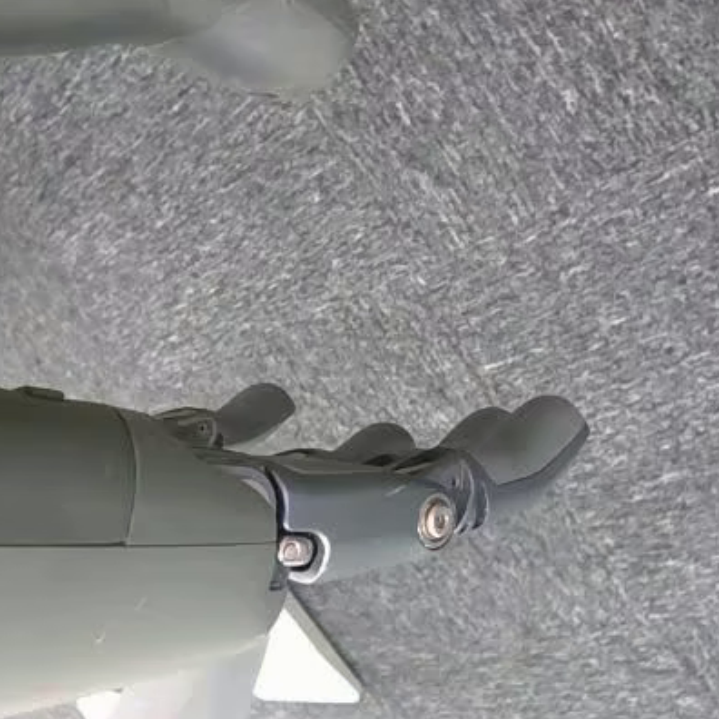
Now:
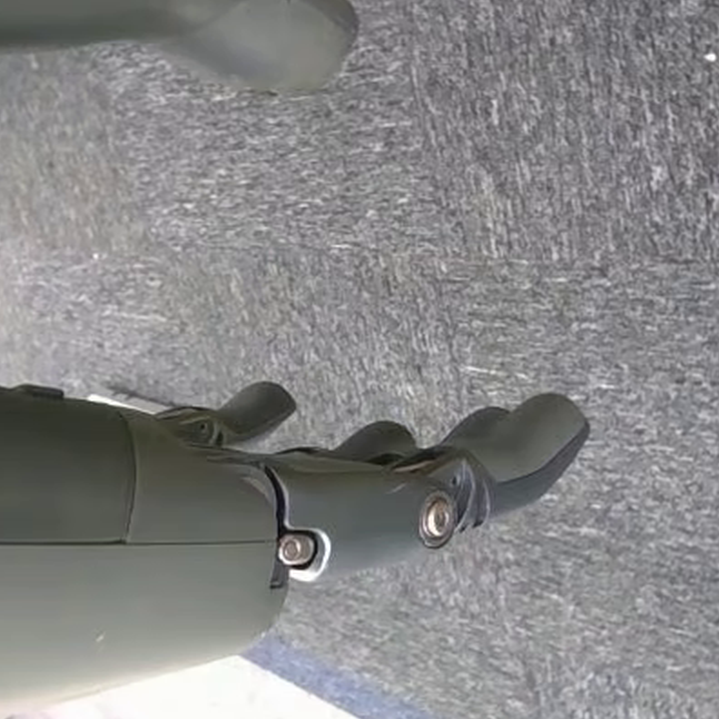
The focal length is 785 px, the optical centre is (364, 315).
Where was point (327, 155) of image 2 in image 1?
[275, 227]
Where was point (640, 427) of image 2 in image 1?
[667, 346]
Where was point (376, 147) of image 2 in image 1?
[315, 198]
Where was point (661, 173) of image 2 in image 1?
[572, 94]
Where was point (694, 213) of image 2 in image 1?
[617, 116]
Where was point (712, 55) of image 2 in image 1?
out of view
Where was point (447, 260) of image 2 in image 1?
[421, 272]
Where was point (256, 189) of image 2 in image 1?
[226, 291]
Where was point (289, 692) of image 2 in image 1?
out of view
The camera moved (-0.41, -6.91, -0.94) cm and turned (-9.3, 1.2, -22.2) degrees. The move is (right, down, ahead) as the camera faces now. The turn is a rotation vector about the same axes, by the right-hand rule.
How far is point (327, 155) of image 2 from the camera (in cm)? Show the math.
Same point in image 1: (275, 227)
Lens distortion: small
Corrected for the turn = (275, 227) rotated by (9.3, -1.2, 22.2) degrees = (322, 65)
Disparity in y = 65 − 155 = -90 px
Pixels from centre = 65 − 315 = -250 px
Depth = (focal length × move down − pixels from centre × move ahead) / disparity = (785 × (-6.91) − (-250) × (-0.94)) / (-90) = (-5424.35 − 235) / (-90) = -5659.35 / (-90) = 62.9 cm
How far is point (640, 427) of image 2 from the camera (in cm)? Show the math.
Same point in image 1: (667, 346)
Lens distortion: small
Corrected for the turn = (667, 346) rotated by (9.3, -1.2, 22.2) degrees = (638, 330)
Disparity in y = 330 − 427 = -97 px
Pixels from centre = 330 − 315 = 15 px
Depth = (focal length × move down − pixels from centre × move ahead) / disparity = (785 × (-6.91) − 15 × (-0.94)) / (-97) = (-5424.35 − (-14.1)) / (-97) = -5410.25 / (-97) = 55.8 cm
